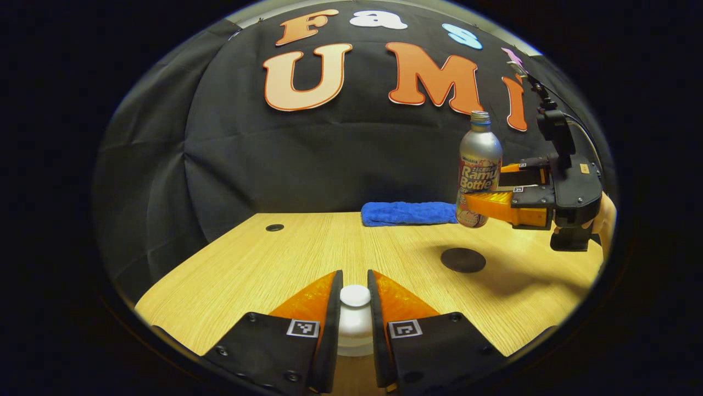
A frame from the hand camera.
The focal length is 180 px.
[request] Camera-to-blue cloth at column 406, row 213 range? Reply in plain English.
[reply] Close to 49.4 centimetres.
[request] Camera-to-dark coaster at column 463, row 259 range? Reply in plain English.
[reply] Close to 28.0 centimetres.
[request] Camera-to-teacup lid at column 355, row 319 range? Reply in plain English.
[reply] Close to 8.9 centimetres.
